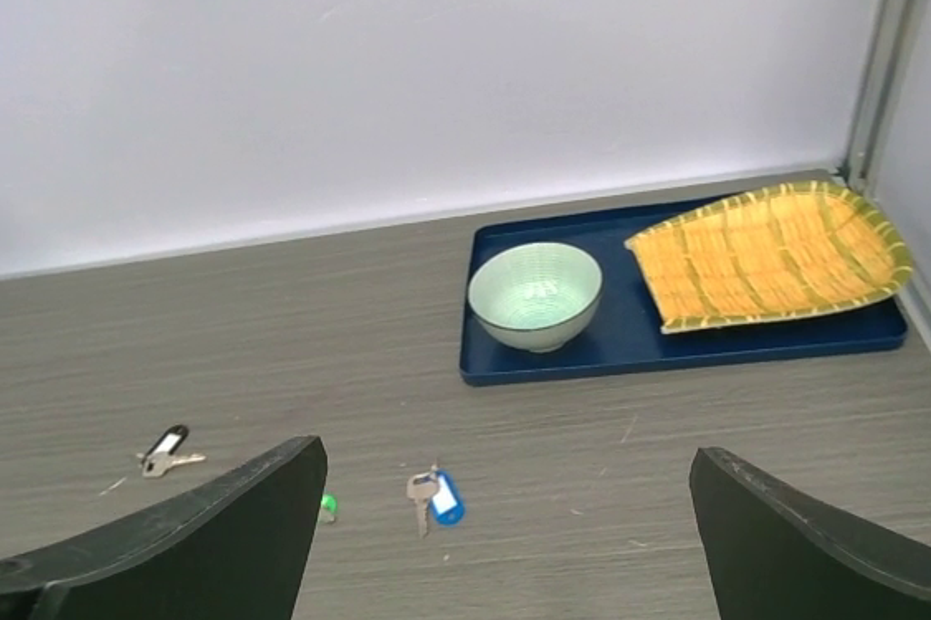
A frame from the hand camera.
(1) Could you tell me the width of the pale green bowl?
Solution: about 107 mm
(2) Give the depth of the dark blue tray relative to the camera.
Solution: about 549 mm
